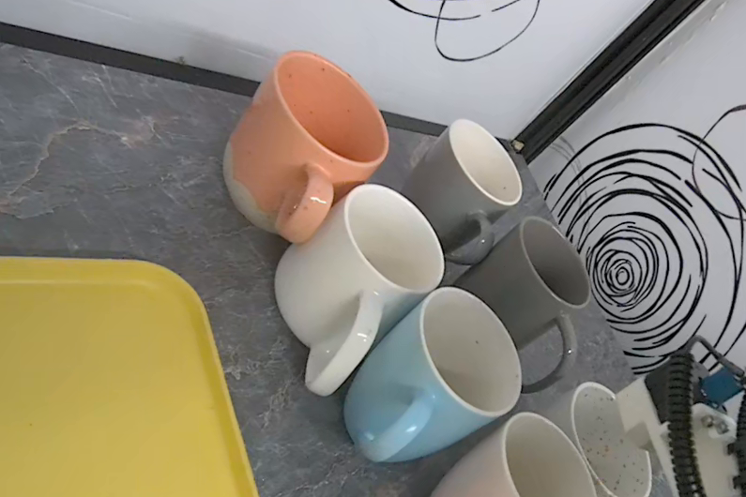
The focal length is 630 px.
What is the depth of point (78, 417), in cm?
31.3
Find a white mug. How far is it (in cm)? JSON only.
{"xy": [366, 267], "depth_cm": 38.1}
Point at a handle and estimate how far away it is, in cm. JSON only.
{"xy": [334, 357], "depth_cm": 37.9}
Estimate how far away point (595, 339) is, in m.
0.72
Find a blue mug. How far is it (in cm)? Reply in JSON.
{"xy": [434, 384], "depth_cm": 34.9}
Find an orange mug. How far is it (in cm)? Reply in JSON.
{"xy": [310, 138], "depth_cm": 39.1}
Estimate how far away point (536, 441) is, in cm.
40.4
